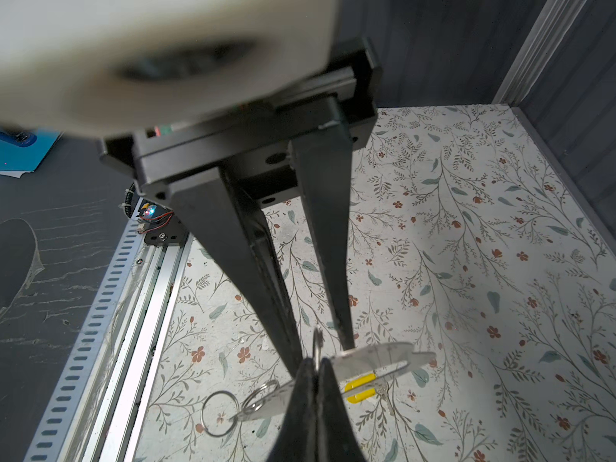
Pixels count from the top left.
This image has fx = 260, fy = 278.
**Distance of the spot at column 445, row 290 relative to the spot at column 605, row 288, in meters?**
0.243 m.

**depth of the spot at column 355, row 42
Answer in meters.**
0.091 m.

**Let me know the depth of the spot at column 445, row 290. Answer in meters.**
0.394 m.

